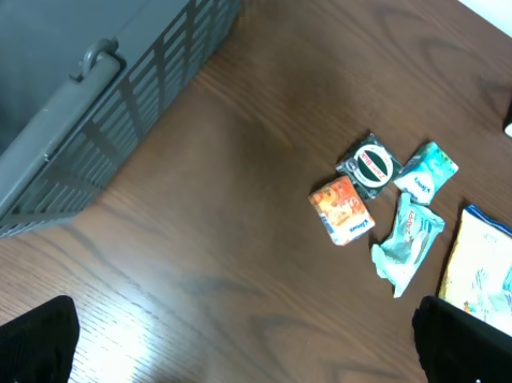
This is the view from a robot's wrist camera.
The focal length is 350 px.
Prompt: What's the approach-axis offset to the package at column 398, row 255 from the fingertips? Tell me briefly.
Response: About 292 millimetres.

Prompt: You're trying to reach the package at column 398, row 255. Move left or right? Tell me briefly.
Response: Right!

Prompt: Tell me how far the end effector's fingertips are from the snack bag at column 429, row 170. Tell me briefly.
Response: Something like 436 millimetres.

